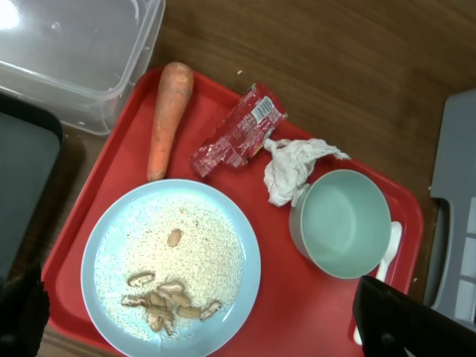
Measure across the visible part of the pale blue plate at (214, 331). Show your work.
True span ~ 18.6 cm
Edge pixels: (81, 268), (260, 268)
Span in pixels = 260 - 81 = 179 px
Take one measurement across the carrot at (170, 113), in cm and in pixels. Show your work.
True span ~ 12.2 cm
Edge pixels: (157, 179), (180, 63)
Span in pixels = sqrt((180 - 157)**2 + (179 - 63)**2) = 118 px
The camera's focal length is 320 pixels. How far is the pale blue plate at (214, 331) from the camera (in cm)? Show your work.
Depth = focal length * true span / span in pixels = 320 * 18.6 / 179 = 33.3 cm
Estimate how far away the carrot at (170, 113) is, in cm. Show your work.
Depth = focal length * true span / span in pixels = 320 * 12.2 / 118 = 33.1 cm
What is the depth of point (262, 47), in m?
0.412
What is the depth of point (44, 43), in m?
0.340
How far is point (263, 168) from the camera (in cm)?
38.7
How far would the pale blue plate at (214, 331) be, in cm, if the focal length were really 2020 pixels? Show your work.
Depth = focal length * true span / span in pixels = 2020 * 18.6 / 179 = 209.9 cm
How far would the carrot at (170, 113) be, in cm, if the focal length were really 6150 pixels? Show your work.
Depth = focal length * true span / span in pixels = 6150 * 12.2 / 118 = 635.8 cm
